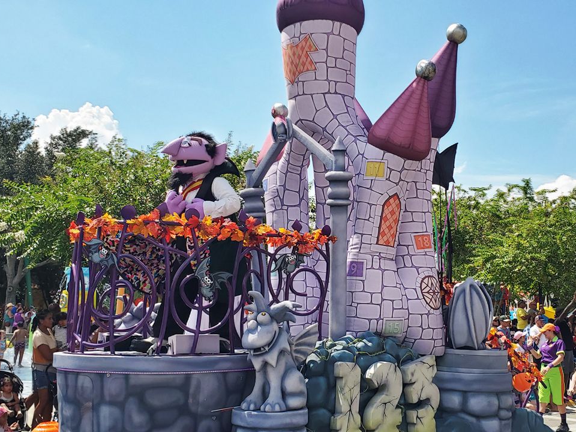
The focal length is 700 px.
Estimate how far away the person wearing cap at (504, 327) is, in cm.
1036.7
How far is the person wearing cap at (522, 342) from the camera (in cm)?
1028.1
